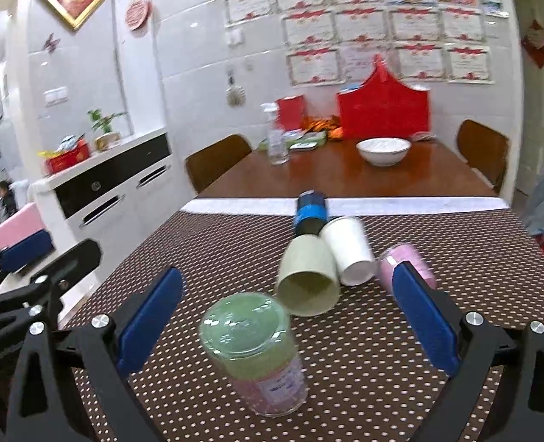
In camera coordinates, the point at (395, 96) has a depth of 0.894 metres.
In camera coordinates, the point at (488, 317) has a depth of 0.232 metres.
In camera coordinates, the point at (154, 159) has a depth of 1.447 metres.
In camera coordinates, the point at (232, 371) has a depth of 0.161 metres.
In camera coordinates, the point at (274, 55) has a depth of 1.132 metres.
